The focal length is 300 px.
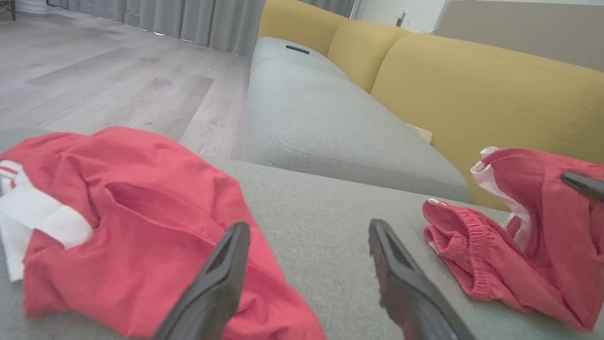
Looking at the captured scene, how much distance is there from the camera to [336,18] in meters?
2.690

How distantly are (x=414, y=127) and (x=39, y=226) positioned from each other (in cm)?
114.8

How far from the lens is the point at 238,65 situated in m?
2.977

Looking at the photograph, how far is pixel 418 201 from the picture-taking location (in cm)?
47.0

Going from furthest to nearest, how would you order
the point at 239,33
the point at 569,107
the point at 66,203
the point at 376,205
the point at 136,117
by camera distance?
the point at 239,33, the point at 136,117, the point at 569,107, the point at 376,205, the point at 66,203

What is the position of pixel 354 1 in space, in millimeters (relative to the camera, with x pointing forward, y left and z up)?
(3447, -567, 1812)

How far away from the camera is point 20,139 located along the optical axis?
33.6 centimetres

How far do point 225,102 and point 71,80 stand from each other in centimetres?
75.9

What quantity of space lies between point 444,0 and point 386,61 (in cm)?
54.9

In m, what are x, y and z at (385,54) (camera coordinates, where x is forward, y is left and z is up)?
(1.660, -0.440, 0.607)

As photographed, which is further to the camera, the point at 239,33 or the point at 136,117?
the point at 239,33

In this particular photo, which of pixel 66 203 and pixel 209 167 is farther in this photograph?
pixel 209 167

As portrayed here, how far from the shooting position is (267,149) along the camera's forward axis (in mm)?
679

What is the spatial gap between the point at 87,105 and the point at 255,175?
1272 millimetres

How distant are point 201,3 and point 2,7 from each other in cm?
162.1

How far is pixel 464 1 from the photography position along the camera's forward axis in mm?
1605

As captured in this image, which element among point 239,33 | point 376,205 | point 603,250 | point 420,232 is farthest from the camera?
point 239,33

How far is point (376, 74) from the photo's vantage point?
1.713 meters

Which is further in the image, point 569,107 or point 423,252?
point 569,107

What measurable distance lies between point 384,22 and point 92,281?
2764 mm

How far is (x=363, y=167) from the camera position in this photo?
26.91 inches

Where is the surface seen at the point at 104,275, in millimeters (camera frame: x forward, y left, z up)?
(183, 124, -66)

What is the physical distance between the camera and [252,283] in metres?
0.209
